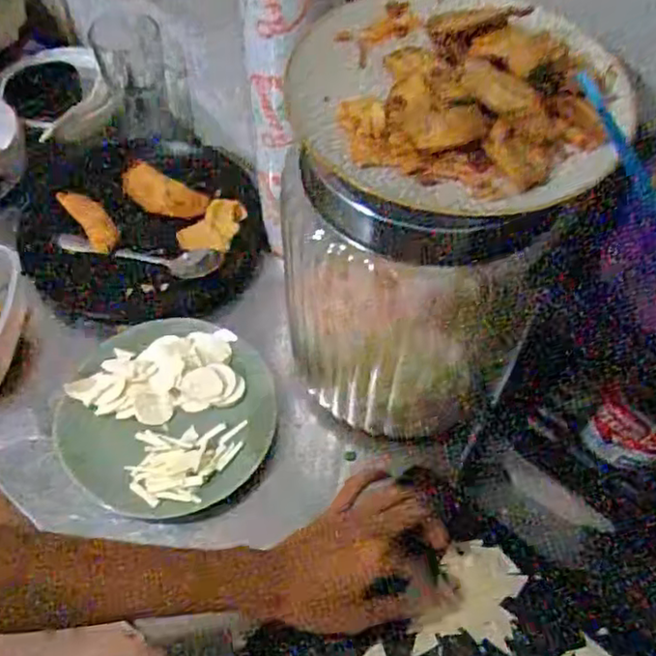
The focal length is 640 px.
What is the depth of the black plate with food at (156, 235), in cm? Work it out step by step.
Edge pixels: (17, 232), (265, 232)
Real span ≈ 28.4 cm
Span in the image = 265 - 17 = 248 px
Distance = focal length * real span / span in the image = 640 * 28.4 / 248 = 73.3 cm
